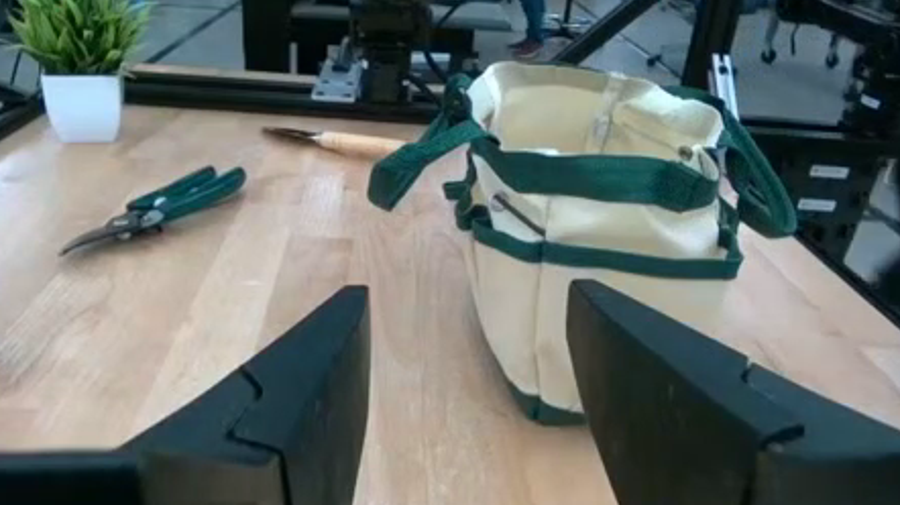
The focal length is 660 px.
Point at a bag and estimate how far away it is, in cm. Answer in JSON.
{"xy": [589, 202], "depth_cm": 28.3}
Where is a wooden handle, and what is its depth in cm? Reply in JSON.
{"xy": [363, 145], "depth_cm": 66.5}
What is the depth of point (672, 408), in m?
0.071
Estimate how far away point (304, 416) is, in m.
0.065
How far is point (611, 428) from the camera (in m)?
0.087
